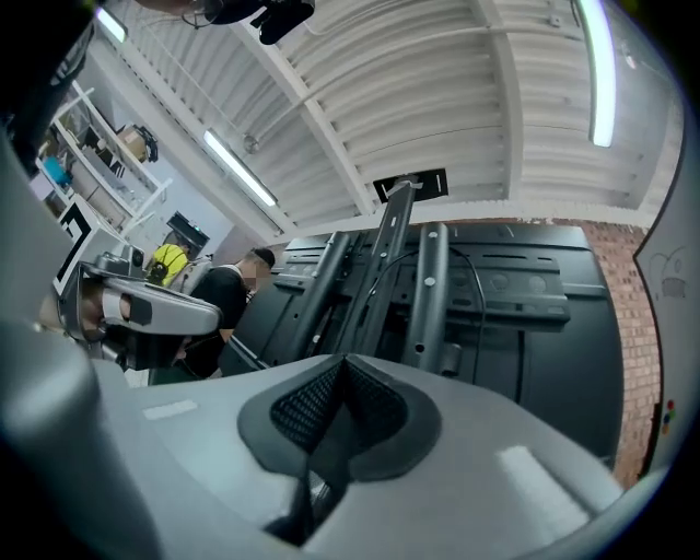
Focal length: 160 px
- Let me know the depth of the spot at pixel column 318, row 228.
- ~2.53 metres
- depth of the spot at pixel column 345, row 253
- ~0.38 metres
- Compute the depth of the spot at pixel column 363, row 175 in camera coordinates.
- ~1.71 metres
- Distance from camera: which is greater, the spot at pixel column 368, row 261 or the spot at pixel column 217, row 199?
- the spot at pixel column 217, row 199
